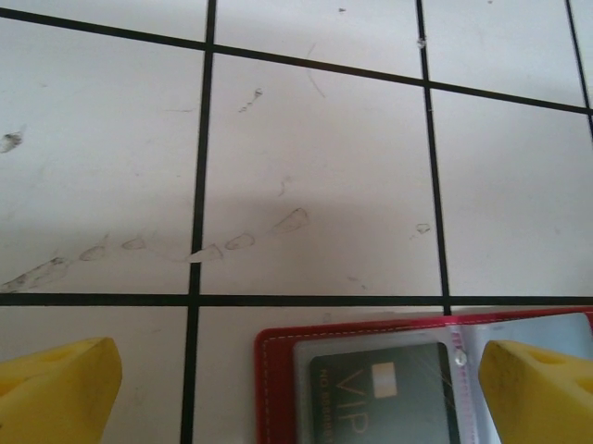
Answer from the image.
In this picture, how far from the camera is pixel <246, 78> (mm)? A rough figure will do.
149 mm
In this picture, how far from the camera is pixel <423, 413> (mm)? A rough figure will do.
126 mm
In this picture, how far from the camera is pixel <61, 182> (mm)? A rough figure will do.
123 mm
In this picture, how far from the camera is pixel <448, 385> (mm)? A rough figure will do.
132 mm
